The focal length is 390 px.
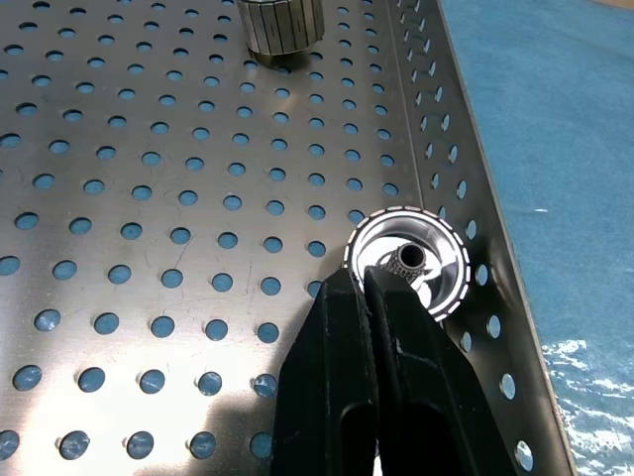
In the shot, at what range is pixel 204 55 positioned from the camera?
0.170 metres

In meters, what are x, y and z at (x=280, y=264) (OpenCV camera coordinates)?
(-0.010, 0.009, 0.126)

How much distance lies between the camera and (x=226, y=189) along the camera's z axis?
0.136 metres

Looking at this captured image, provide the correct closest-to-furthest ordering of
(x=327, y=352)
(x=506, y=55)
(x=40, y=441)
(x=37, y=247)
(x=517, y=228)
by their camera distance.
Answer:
(x=327, y=352) < (x=40, y=441) < (x=37, y=247) < (x=517, y=228) < (x=506, y=55)

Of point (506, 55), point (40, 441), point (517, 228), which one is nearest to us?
point (40, 441)

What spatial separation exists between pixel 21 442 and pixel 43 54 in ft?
0.467

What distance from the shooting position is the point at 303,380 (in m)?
0.062

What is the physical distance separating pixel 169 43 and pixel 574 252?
0.191 metres

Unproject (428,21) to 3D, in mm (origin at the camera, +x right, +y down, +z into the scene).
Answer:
(53, -96, 172)

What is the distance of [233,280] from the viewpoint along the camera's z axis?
12.0cm

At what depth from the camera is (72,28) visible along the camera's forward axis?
0.163 meters

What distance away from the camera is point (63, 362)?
10.2 centimetres

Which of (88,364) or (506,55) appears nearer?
(88,364)

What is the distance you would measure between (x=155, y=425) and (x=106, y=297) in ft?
0.124

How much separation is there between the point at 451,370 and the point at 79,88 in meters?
0.163

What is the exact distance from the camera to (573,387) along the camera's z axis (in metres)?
0.127

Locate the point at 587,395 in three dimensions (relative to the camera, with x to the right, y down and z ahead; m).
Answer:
(0.091, 0.052, 0.126)

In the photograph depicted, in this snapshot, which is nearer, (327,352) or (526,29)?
(327,352)

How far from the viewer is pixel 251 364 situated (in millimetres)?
109

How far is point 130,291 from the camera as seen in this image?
0.113 meters

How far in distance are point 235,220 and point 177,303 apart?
0.108ft

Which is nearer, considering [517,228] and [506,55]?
[517,228]

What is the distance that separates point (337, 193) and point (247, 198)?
0.033 metres
